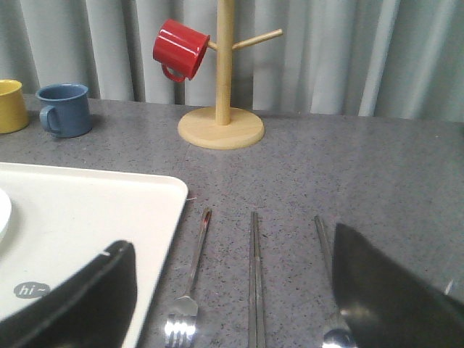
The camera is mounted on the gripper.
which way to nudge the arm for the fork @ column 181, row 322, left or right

Left

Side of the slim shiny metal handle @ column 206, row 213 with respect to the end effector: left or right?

Left

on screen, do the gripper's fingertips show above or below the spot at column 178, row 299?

Above

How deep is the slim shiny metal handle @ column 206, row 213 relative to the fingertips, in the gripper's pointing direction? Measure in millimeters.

278 mm

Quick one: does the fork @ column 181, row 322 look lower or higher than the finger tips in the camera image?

Lower

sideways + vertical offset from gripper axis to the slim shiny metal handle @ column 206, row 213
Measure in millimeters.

32 mm left, 130 mm down

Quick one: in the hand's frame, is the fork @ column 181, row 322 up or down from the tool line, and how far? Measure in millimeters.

157 mm down

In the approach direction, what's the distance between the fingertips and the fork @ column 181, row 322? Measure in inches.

5.4 in

